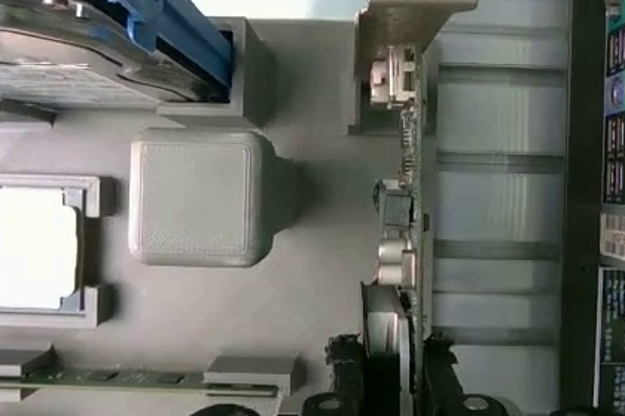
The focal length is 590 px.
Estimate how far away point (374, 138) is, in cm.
26.0
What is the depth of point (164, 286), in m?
0.260
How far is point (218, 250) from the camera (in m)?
0.118
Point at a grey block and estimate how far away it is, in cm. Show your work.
Pixel: (228, 369)
Opposite edges: (204, 374), (293, 376)
Apparent span = sqrt((293 - 204)**2 + (376 - 374)**2) = 89 px
True span ~ 3.7 cm
Depth = focal length * true span / apparent span = 590 * 3.7 / 89 = 24.5 cm
